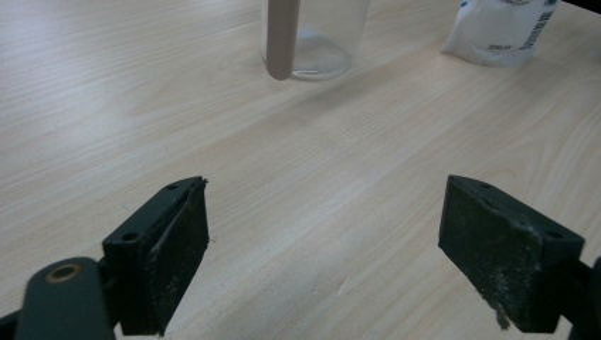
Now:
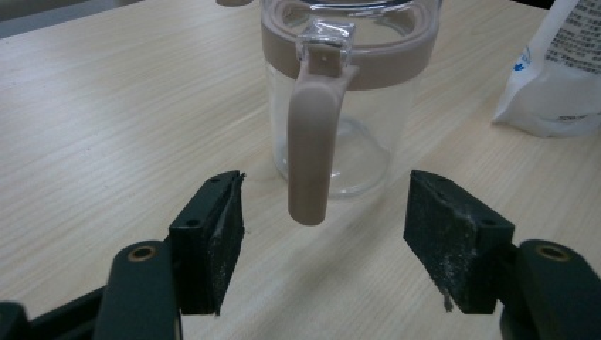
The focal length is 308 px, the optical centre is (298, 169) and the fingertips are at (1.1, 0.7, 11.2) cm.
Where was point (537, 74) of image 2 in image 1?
[474, 6]
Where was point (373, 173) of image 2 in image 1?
[336, 70]
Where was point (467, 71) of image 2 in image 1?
[432, 18]
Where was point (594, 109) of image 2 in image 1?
[515, 41]
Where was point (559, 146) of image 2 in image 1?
[488, 71]
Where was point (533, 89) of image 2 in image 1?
[470, 19]
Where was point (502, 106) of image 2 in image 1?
[449, 37]
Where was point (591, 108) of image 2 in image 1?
[513, 39]
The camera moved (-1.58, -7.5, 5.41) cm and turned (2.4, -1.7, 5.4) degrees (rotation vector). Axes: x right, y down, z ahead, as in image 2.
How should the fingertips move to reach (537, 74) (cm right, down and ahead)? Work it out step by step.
In image 1: (474, 6)
Lens distortion: small
Without the rotation = (474, 6) rotated by (-2.4, 1.7, -5.4) degrees = (467, 4)
Shift in x = 467 − 537 = -70 px
Pixels from centre = 467 − 298 = 169 px
Depth = (focal length × move right − pixels from centre × move ahead) ÷ shift = (308 × (-1.58) − 169 × 5.41) ÷ (-70) = (-486.64 − 914.29) ÷ (-70) = -1400.93 ÷ (-70) = 20.0 cm
Right of the camera ≈ 15.7 cm
Down from the camera ≈ -6.3 cm
Offset = (right, down, depth) − fingertips = (15.7, -6.3, 20.0) − (1.1, 0.7, 11.2) = (14.6, -7.0, 8.8) cm
Would closing now pinch that exact spot? no
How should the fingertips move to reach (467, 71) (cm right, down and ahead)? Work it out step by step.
In image 1: (432, 18)
Lens distortion: small
Without the rotation = (432, 18) rotated by (-2.4, 1.7, -5.4) degrees = (426, 20)
Shift in y = 20 − 71 = -51 px
Pixels from centre = 20 − 169 = -149 px
Depth = (focal length × move down − pixels from centre × move ahead) ÷ shift = (308 × (-7.5) − (-149) × 5.41) ÷ (-51) = (-2310 − (-806.09)) ÷ (-51) = -1503.91 ÷ (-51) = 29.5 cm
Right of the camera ≈ 16.3 cm
Down from the camera ≈ -9.5 cm
Offset = (right, down, depth) − fingertips = (16.3, -9.5, 29.5) − (1.1, 0.7, 11.2) = (15.2, -10.2, 18.3) cm
Would closing now pinch that exact spot? no
